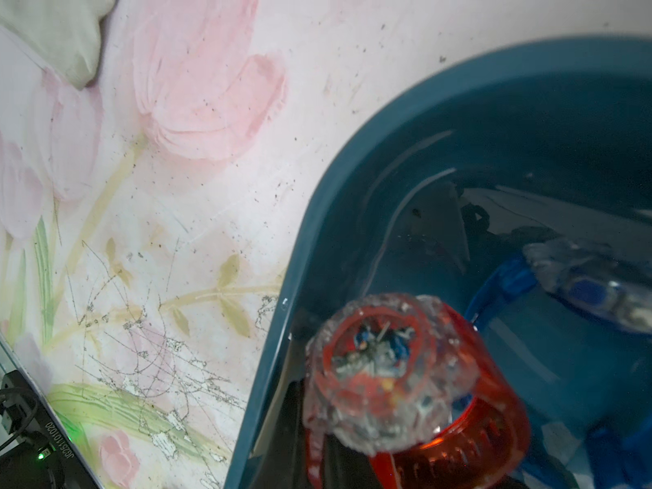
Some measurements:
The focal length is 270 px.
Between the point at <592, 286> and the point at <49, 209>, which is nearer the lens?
the point at <592, 286>
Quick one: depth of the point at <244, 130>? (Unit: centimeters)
about 14.6 cm
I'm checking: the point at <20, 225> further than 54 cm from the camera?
nope
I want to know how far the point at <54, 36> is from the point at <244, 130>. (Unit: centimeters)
about 16.6 cm
